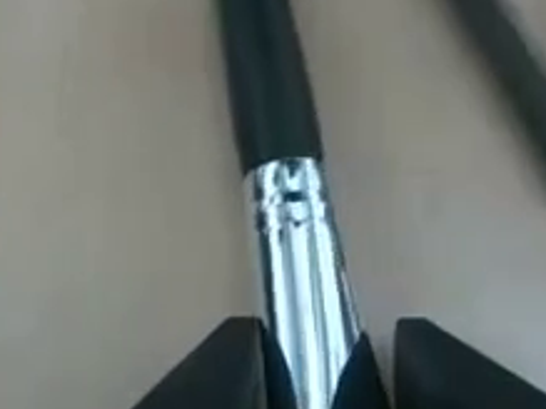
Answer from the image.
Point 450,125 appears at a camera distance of 5.0 inches.
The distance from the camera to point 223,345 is 3.7 inches.
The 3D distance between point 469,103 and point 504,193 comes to 0.6 inches.
